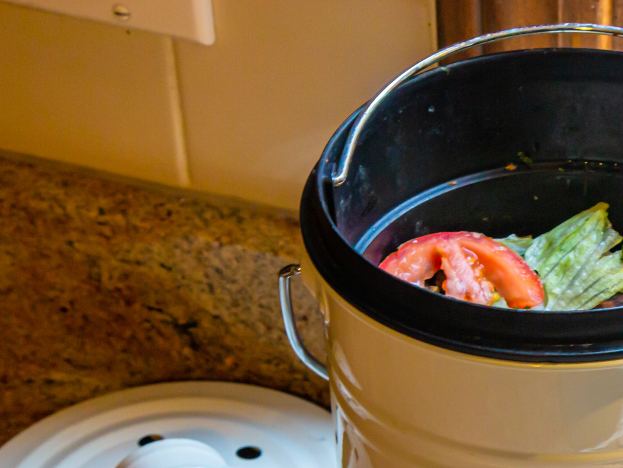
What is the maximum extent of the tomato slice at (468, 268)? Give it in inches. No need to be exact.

2 inches

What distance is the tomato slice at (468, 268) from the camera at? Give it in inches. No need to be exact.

27 inches

